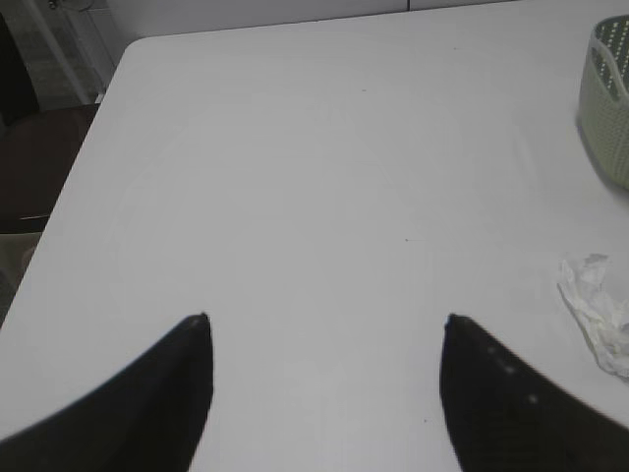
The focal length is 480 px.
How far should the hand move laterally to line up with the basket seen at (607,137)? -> 0.209 metres right
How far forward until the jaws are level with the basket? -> about 0.256 metres
